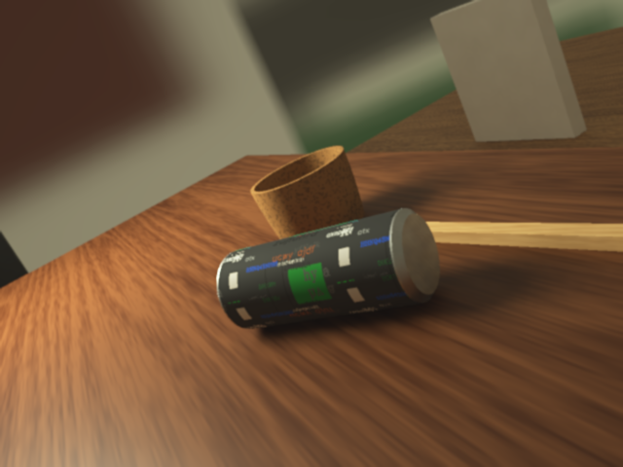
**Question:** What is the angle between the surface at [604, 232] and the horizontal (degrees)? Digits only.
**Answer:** 2

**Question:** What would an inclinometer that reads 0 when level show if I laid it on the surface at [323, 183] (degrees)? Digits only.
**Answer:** 87

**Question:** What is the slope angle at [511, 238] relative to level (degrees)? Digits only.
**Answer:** 88

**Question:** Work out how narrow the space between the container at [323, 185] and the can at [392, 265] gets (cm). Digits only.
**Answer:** 7.8

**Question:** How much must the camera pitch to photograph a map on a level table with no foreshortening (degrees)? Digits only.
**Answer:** 73

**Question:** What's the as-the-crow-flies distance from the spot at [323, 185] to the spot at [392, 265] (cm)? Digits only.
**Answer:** 18.2

